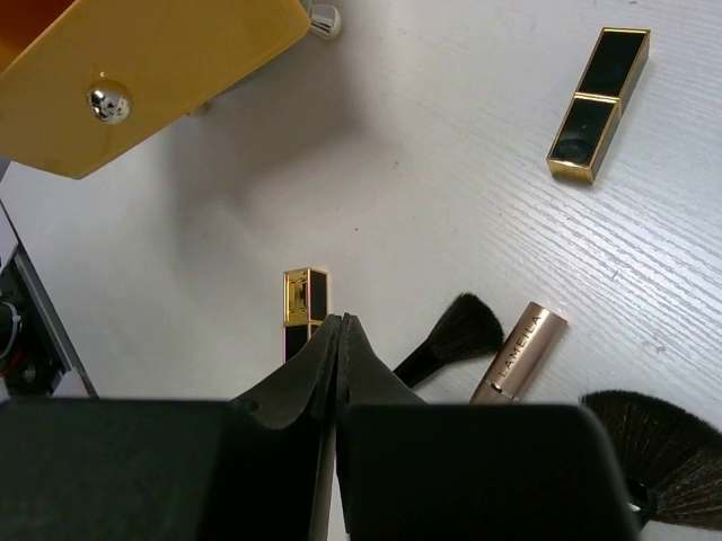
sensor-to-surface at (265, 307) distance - 34.0 centimeters
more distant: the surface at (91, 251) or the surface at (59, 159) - the surface at (91, 251)
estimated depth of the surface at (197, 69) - 23.9 centimeters
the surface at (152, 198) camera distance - 44.2 centimeters
